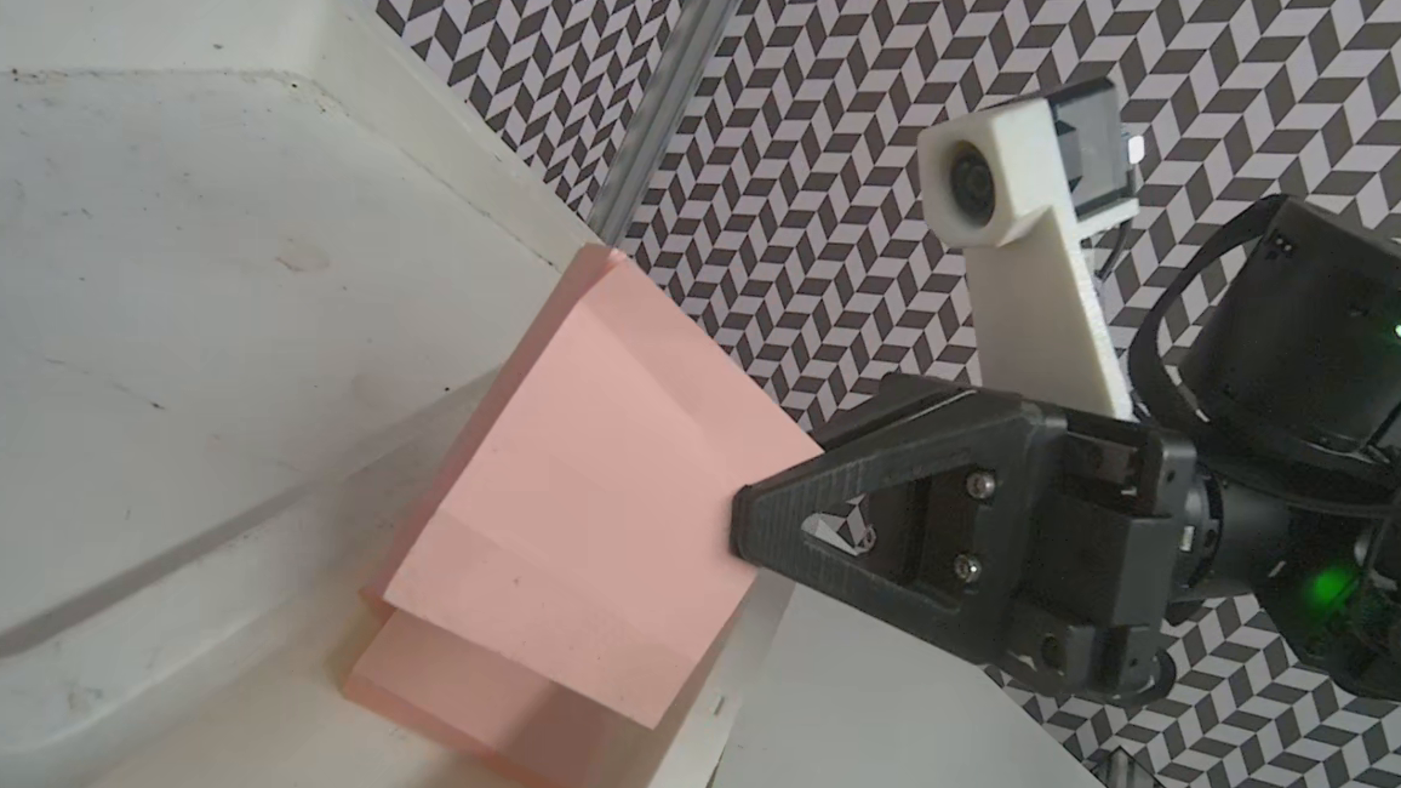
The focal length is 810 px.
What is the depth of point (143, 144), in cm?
25.6
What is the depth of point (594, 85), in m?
0.754
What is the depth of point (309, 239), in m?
0.266
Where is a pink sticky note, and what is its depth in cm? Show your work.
Location: (427, 680)
Opposite edges: (369, 647), (596, 765)
Span in pixels = sqrt((596 - 369)^2 + (765 - 647)^2) = 256 px
True span: about 7.9 cm
Distance = focal length * true span / span in pixels = 810 * 7.9 / 256 = 25.0 cm
